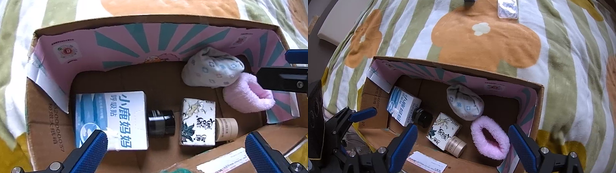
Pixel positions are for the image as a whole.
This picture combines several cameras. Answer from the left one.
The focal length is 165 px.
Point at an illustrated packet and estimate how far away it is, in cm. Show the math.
Pixel: (198, 122)
Opposite edges: (197, 146), (199, 99)
Apparent size = sqrt((199 - 197)**2 + (146 - 99)**2) = 47 px
True size ~ 6.3 cm
Depth = focal length * true size / apparent size = 165 * 6.3 / 47 = 22.1 cm
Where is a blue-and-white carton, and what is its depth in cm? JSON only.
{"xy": [112, 119], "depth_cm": 17.0}
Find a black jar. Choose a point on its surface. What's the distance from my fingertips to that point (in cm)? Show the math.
Where the fingertips would meet: at (177, 128), depth ~ 13.1 cm
Black jar: at (160, 122), depth ~ 18.7 cm
Forward = object depth - fingertip depth = 18.7 - 13.1 = 5.6 cm
Right of the fingertips ~ -1.9 cm
Down from the fingertips ~ 0.8 cm
Distance = sqrt(forward**2 + right**2 + down**2) = sqrt(5.6**2 + (-1.9)**2 + 0.8**2) = 6.0 cm
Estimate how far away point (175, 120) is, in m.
0.224
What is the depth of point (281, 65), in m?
0.217
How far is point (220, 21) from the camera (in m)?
0.175
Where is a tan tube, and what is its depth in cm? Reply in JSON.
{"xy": [226, 126], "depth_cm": 21.5}
